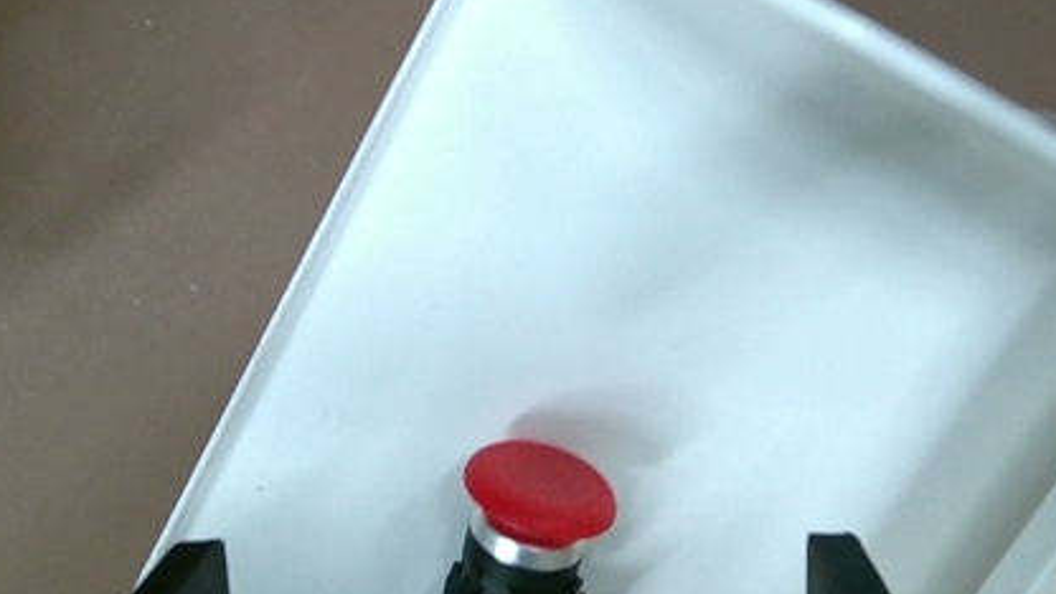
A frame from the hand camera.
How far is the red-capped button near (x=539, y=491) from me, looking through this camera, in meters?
About 0.248 m from the camera.

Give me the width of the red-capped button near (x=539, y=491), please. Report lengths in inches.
The red-capped button near (x=539, y=491): about 1.5 in.

